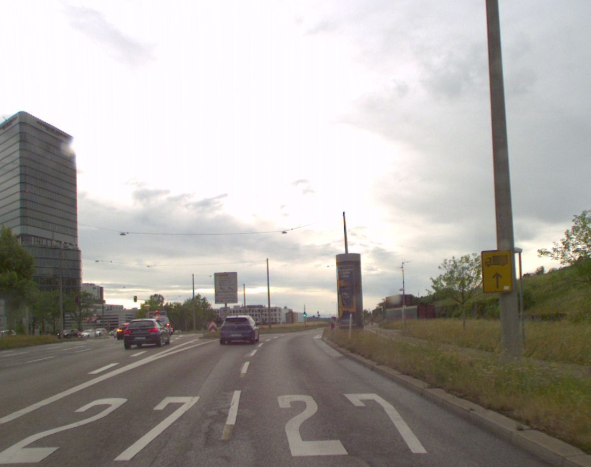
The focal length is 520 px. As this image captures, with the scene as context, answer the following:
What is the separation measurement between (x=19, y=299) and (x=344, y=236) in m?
29.7

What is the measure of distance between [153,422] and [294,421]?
199 centimetres

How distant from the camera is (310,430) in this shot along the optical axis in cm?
650

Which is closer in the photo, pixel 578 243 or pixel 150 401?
pixel 150 401

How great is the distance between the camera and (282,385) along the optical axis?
34.8 feet

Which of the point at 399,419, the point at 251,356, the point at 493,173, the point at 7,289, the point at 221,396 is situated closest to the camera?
the point at 399,419

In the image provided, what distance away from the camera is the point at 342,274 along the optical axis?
30.0m

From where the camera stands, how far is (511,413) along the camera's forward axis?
21.7ft

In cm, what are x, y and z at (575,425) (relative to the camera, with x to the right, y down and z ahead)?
(302, 205, 550)

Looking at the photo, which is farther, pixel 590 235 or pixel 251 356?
pixel 590 235

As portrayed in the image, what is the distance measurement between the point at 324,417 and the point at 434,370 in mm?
3834

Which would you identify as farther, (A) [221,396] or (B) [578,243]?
(B) [578,243]

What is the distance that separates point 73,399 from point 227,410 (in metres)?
3.29

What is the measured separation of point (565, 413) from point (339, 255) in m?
24.2

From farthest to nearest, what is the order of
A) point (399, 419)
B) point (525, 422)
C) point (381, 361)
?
1. point (381, 361)
2. point (399, 419)
3. point (525, 422)

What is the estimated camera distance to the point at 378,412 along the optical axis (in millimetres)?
7575

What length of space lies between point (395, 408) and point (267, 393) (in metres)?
2.67

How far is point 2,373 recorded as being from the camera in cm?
1521

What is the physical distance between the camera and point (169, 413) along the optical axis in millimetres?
7617

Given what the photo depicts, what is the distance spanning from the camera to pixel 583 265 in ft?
68.5

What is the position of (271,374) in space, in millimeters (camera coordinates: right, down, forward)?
(-600, 3430, 12425)

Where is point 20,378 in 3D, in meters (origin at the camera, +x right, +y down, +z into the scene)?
(-7.46, 3.86, 13.42)

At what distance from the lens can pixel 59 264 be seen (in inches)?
2724
